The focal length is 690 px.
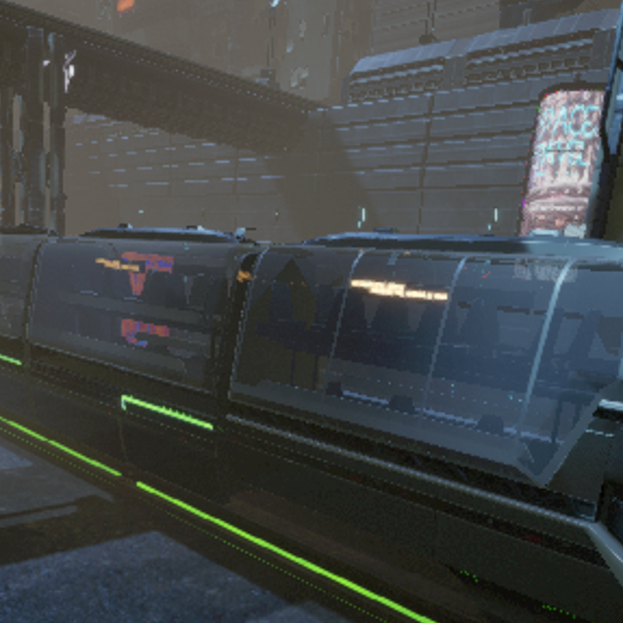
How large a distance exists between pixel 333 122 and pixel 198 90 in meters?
6.72

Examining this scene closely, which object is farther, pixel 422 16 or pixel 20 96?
pixel 422 16

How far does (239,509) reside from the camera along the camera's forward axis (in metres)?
14.0

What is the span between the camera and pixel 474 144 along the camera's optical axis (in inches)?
1167

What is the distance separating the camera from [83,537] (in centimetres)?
1348

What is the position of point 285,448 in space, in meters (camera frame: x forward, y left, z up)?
(11.65, 0.45, -2.37)

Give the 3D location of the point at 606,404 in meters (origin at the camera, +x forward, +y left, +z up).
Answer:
(8.08, -3.35, -1.12)

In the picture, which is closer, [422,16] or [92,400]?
[92,400]

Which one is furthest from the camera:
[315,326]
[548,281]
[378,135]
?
[378,135]

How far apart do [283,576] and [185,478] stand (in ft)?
9.74

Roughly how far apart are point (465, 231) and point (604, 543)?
75.3 ft

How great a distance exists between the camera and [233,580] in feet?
39.7

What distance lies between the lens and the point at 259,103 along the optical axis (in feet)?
110

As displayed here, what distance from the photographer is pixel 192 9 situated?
2332 inches

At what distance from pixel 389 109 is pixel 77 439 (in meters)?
21.3

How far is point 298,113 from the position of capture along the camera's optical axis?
3521 cm

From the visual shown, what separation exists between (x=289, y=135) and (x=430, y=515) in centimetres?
2814

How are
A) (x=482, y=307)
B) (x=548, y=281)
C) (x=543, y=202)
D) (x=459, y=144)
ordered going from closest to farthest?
(x=482, y=307), (x=548, y=281), (x=543, y=202), (x=459, y=144)

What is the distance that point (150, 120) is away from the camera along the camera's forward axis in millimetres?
31002

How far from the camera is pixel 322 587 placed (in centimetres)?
1204

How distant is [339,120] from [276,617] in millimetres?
27205

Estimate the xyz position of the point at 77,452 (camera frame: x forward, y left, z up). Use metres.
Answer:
(18.86, 6.63, -3.99)

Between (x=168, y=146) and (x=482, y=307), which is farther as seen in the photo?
(x=168, y=146)
